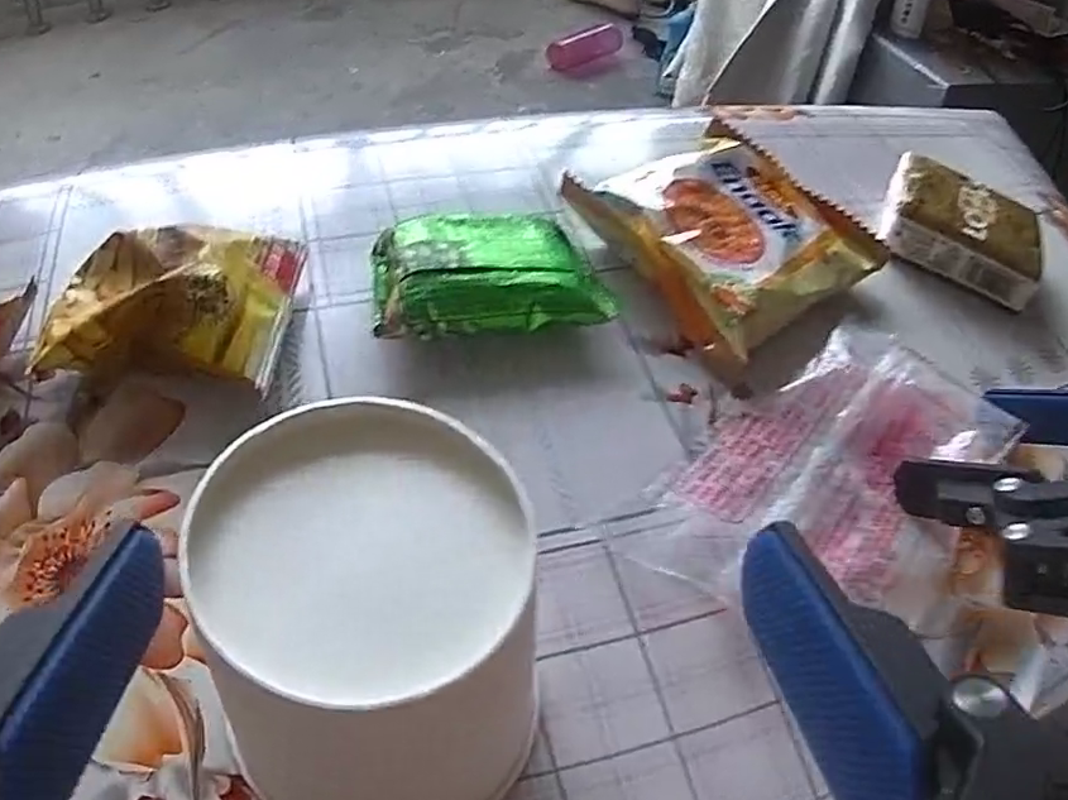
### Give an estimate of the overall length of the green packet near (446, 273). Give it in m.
Maybe 0.070 m.

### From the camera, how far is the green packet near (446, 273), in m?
That's 0.243 m.

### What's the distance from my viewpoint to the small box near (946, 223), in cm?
It's 27.1 cm away.

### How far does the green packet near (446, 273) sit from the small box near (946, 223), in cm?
Looks like 21.0 cm.

